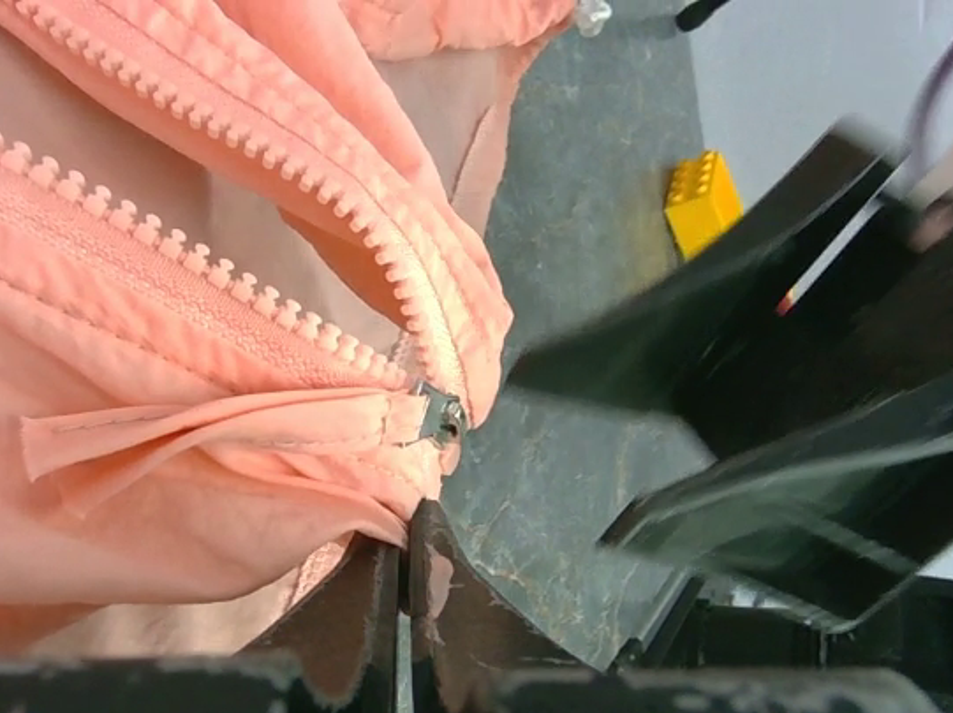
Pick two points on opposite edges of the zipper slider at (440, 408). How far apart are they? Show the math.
Physical span ~ 1.1 cm
Endpoints: (436, 387), (447, 444)
Span in the image = sqrt((447 - 436)**2 + (444 - 387)**2) = 58 px
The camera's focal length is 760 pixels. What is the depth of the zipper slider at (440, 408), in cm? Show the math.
Distance = focal length * physical span / span in the image = 760 * 1.1 / 58 = 14.4 cm
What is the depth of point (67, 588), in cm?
12.1
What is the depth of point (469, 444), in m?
0.268
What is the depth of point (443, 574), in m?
0.106
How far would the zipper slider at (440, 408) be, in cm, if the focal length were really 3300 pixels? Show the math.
Distance = focal length * physical span / span in the image = 3300 * 1.1 / 58 = 62.6 cm
